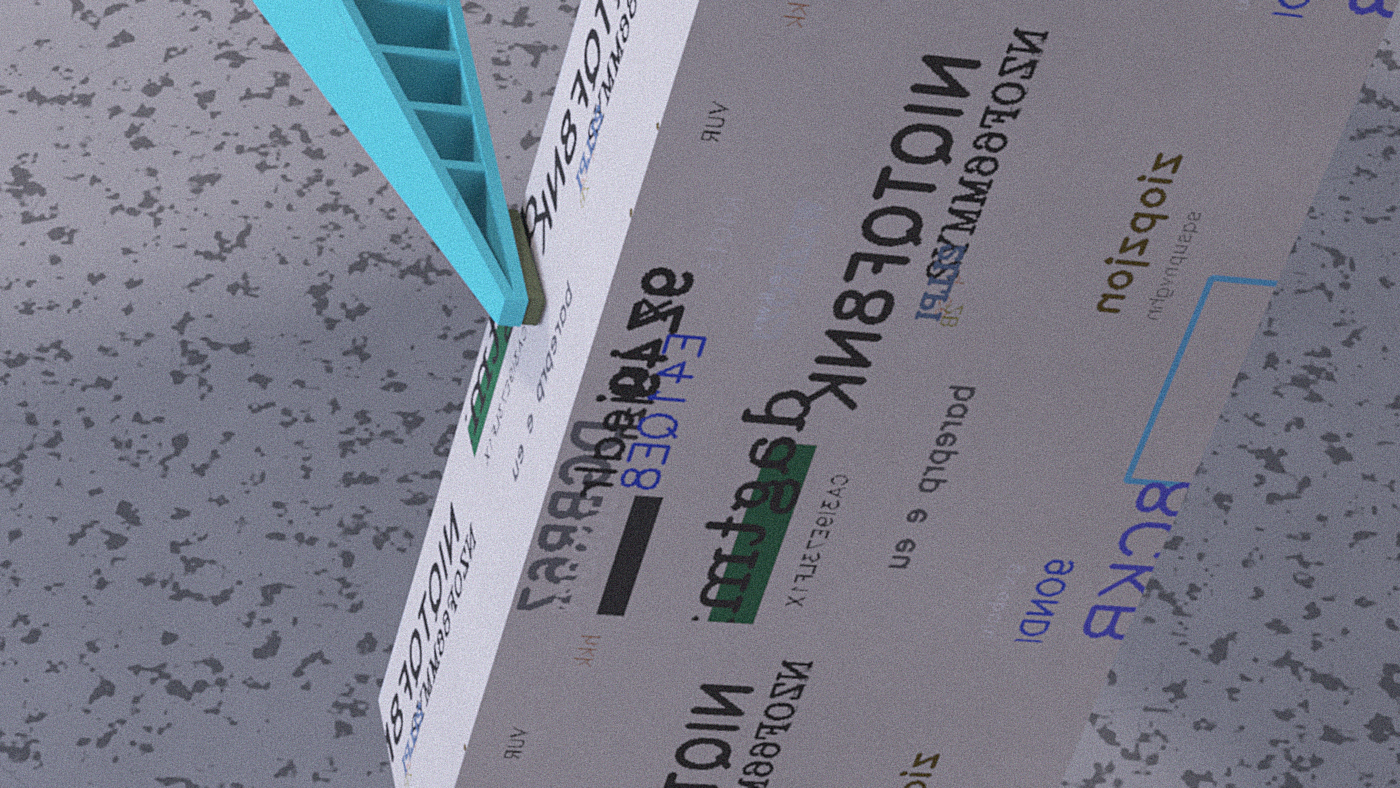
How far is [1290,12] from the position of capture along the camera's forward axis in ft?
1.596

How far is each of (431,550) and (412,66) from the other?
0.219ft

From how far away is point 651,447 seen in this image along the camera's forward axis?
51.1cm

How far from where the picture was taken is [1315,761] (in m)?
0.717

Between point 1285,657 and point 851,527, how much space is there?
0.736 ft

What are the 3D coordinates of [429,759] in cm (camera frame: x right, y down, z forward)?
(-3.6, 4.9, 55.6)

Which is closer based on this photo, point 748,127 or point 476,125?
point 748,127

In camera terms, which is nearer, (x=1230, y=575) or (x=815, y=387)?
(x=815, y=387)

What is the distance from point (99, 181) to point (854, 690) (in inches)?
12.25

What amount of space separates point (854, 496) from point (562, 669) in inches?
1.75

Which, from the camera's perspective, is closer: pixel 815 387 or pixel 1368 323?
pixel 815 387

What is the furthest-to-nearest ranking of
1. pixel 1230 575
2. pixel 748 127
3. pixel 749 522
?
pixel 1230 575
pixel 749 522
pixel 748 127

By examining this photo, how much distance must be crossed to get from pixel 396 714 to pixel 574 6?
0.300 m

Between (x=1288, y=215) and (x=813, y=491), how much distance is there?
0.069m

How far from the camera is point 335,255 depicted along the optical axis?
31.45 inches

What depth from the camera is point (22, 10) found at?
0.846 metres

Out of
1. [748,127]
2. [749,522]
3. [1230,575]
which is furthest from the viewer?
[1230,575]

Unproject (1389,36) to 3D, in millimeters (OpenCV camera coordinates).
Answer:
(140, -73, 841)

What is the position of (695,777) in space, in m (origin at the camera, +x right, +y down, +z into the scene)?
(-0.001, 0.051, 0.550)

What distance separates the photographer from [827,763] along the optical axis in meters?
0.554

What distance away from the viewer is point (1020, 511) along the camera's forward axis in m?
0.530

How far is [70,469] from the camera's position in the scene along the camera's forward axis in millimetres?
762

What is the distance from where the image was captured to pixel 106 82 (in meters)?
0.831
